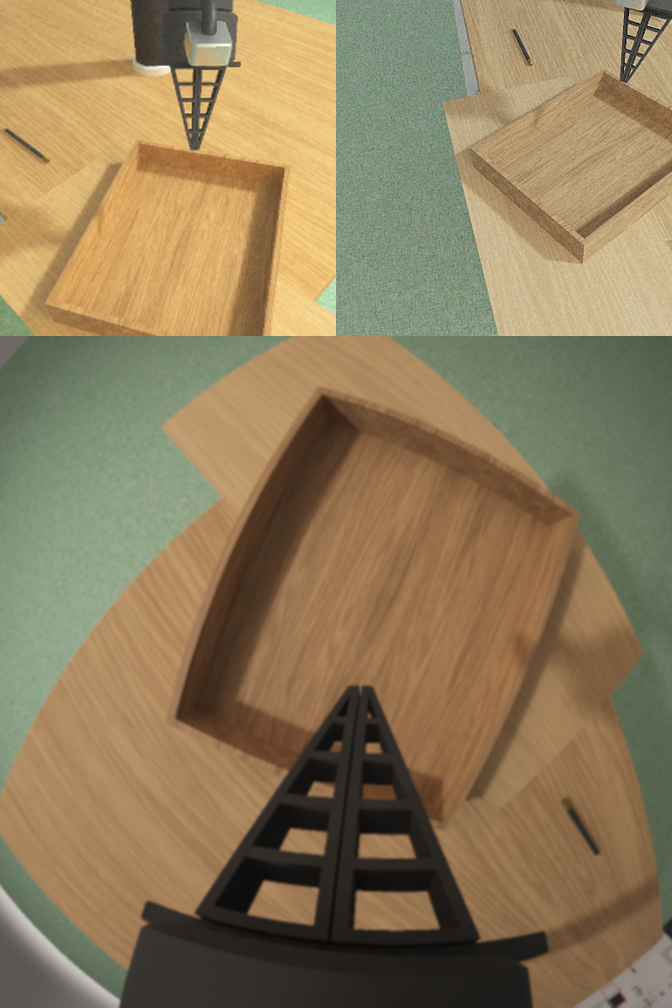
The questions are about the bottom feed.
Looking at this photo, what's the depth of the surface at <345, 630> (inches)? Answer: Close to 10.2 in.
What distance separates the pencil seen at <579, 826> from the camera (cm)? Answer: Looks like 27.3 cm.
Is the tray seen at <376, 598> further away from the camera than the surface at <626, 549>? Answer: No
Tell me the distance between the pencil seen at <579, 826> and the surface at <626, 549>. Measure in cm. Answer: It's about 160.6 cm.
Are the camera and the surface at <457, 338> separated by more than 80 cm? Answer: Yes
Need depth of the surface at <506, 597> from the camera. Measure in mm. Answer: I'd say 250 mm.
